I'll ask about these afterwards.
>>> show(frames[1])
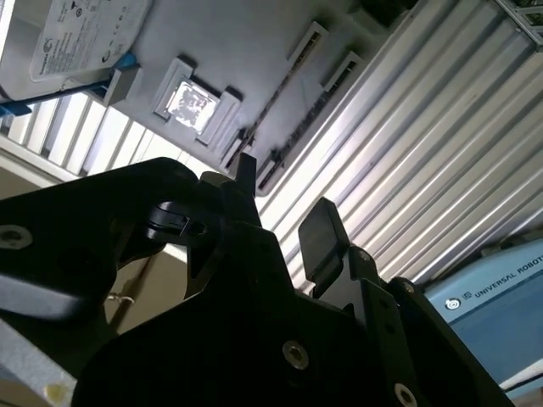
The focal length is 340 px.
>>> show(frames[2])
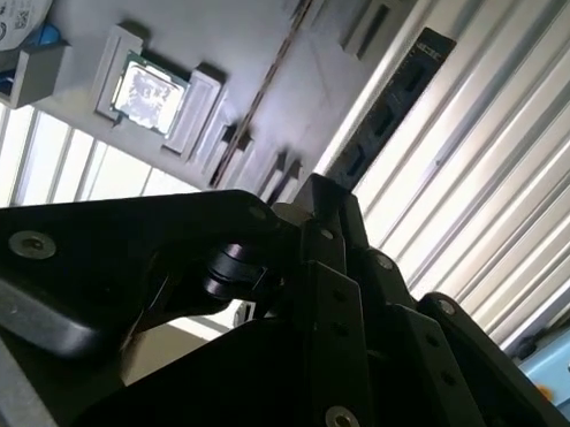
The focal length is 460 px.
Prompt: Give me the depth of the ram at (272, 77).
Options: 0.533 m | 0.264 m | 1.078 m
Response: 0.264 m

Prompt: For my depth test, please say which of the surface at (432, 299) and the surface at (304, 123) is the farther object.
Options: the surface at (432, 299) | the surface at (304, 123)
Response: the surface at (304, 123)

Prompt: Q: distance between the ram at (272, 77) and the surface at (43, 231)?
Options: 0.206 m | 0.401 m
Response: 0.206 m

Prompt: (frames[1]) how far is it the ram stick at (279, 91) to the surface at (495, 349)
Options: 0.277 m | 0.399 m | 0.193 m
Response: 0.399 m

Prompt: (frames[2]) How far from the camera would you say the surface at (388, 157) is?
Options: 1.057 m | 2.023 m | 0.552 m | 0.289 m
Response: 0.289 m

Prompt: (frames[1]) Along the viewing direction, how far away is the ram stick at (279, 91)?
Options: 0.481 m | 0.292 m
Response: 0.292 m

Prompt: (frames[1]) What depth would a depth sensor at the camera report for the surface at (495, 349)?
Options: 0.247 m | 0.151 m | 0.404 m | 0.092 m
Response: 0.404 m

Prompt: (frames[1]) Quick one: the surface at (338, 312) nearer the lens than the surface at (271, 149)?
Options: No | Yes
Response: Yes

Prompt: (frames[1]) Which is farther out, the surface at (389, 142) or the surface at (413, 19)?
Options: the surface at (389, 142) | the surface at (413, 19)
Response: the surface at (389, 142)

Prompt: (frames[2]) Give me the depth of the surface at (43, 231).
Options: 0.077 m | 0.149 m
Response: 0.077 m

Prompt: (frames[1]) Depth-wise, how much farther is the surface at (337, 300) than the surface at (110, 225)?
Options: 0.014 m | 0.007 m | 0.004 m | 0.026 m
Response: 0.026 m

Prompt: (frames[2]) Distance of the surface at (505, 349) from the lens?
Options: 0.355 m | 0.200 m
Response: 0.355 m

